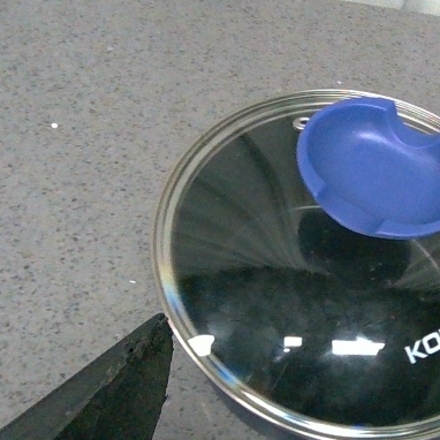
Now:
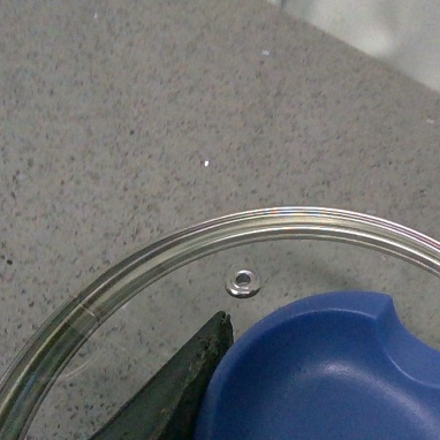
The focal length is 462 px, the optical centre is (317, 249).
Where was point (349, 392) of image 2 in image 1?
moved
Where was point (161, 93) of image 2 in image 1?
out of view
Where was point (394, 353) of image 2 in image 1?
moved
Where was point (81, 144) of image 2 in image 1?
out of view
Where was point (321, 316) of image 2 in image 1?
moved
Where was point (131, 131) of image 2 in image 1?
out of view
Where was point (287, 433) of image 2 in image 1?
moved
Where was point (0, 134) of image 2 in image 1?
out of view
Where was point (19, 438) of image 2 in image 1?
on the gripper
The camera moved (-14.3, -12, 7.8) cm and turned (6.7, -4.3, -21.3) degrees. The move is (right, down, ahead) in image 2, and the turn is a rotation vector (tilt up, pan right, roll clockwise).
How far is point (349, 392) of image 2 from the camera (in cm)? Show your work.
Same point in image 1: it moved, so can't triangulate
Depth by eye ≈ 8.4 cm
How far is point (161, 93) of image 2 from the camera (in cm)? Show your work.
Same point in image 1: out of view, so can't triangulate
Depth by eye ≈ 29.2 cm
